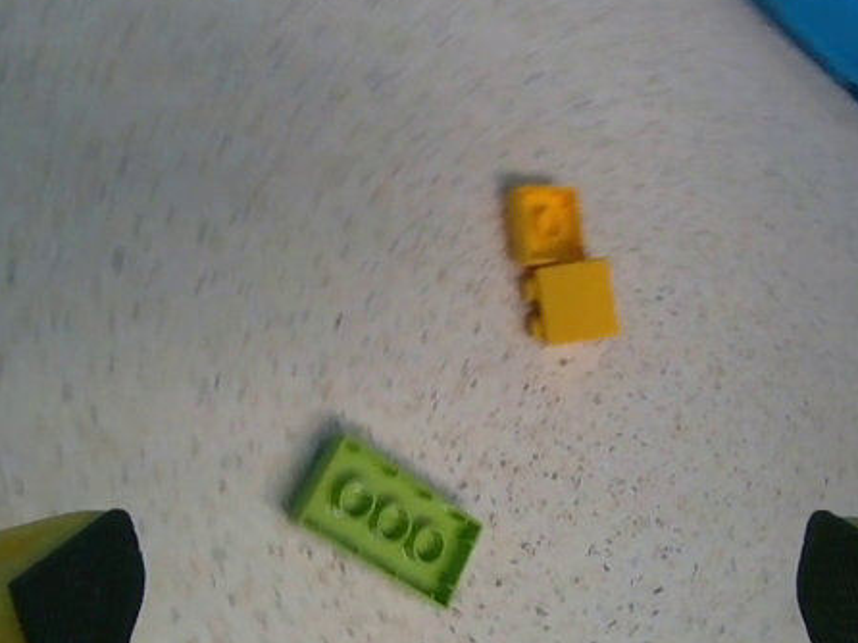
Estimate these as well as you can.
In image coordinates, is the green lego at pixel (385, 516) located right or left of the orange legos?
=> left
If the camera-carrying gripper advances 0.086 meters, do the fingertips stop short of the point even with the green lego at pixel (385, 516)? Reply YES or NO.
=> YES
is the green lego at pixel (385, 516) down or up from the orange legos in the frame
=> down
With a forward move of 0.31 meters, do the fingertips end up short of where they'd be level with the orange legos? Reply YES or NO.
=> NO
